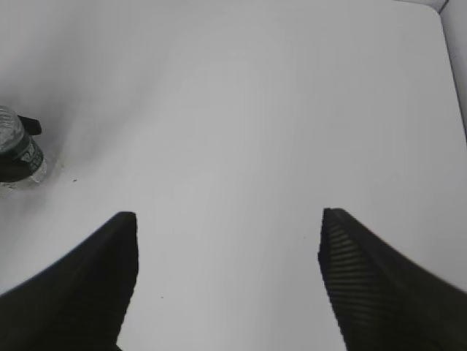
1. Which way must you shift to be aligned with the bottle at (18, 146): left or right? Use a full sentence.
To center on the bottle at (18, 146), the arm must translate left.
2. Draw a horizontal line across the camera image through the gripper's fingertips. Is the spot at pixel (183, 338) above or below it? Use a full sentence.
In the camera image, the spot at pixel (183, 338) is below the gripper's fingertips.
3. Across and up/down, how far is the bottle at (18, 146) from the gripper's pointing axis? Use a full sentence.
The alignment correction needed for the bottle at (18, 146) in the end effector's frame is 8.4 in to the left and 2.5 in down.
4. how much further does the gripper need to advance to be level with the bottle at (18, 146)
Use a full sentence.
Only counting the approach direction, the bottle at (18, 146) is forward of the fingertip plane by 9.8 in.
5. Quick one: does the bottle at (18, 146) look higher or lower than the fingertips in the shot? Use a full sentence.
In the shot, the bottle at (18, 146) appears higher than the fingertips.
